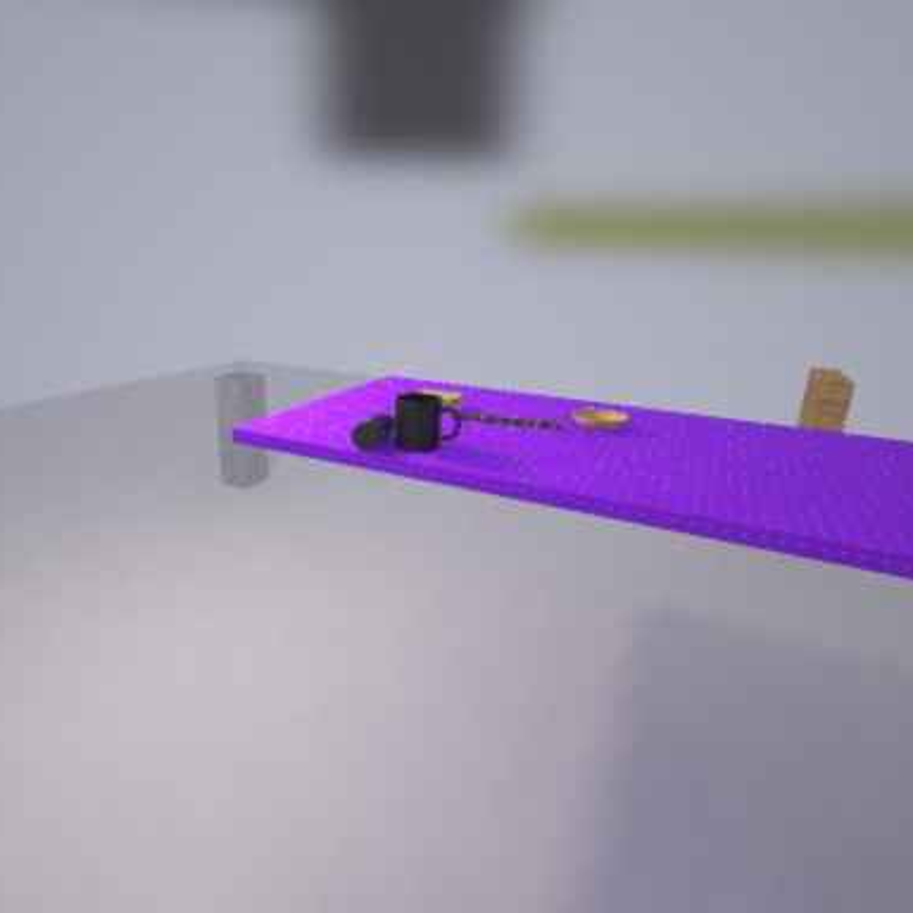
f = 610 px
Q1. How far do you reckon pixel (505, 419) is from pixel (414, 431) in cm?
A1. 27.5

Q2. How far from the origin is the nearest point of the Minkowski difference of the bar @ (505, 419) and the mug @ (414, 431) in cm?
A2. 16.8

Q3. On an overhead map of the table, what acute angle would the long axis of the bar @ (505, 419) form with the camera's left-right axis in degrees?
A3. 13

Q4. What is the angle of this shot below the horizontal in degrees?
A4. 18

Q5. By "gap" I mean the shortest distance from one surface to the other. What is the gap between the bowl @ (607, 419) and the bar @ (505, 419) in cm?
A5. 3.1

